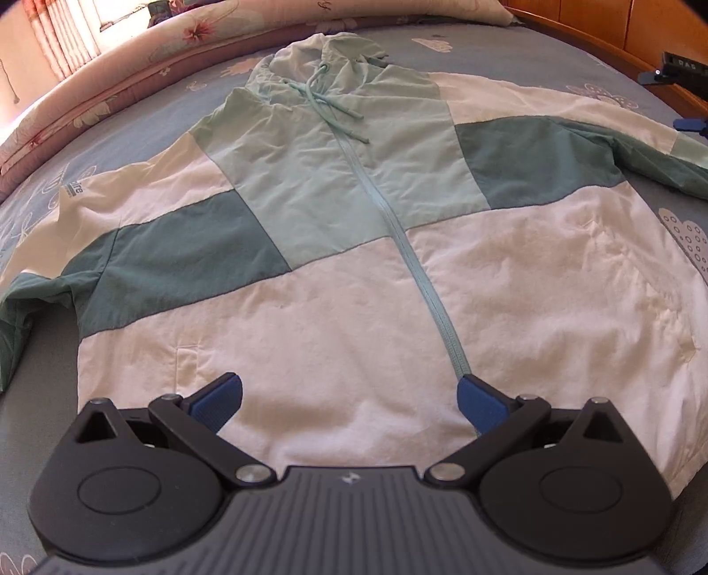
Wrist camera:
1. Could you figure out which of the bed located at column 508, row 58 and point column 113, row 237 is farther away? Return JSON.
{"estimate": "bed located at column 508, row 58"}
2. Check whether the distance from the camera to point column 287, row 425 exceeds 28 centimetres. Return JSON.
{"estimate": false}
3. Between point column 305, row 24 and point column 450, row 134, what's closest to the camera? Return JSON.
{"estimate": "point column 450, row 134"}
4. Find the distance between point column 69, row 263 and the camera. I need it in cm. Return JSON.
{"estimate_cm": 23.6}
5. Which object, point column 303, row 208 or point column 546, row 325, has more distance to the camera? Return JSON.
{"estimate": "point column 303, row 208"}
